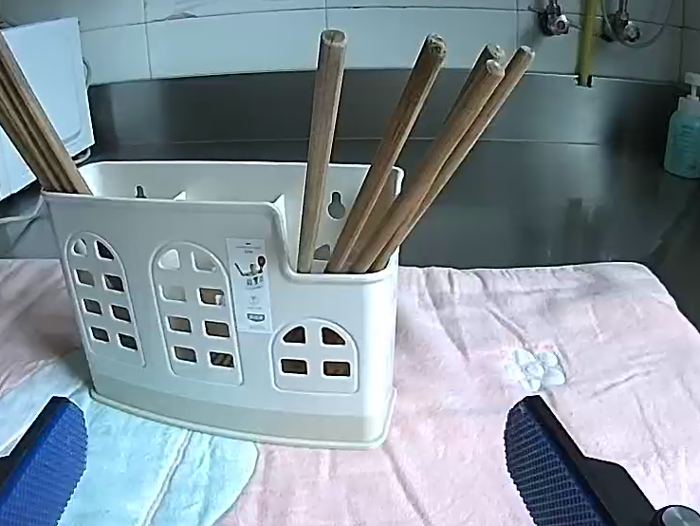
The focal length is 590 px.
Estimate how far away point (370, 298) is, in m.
0.28
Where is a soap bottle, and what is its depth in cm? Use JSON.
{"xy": [690, 124], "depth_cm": 73.1}
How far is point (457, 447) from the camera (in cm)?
30.3
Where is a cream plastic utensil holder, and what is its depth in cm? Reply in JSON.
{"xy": [200, 327], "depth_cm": 30.2}
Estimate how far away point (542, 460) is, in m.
0.09
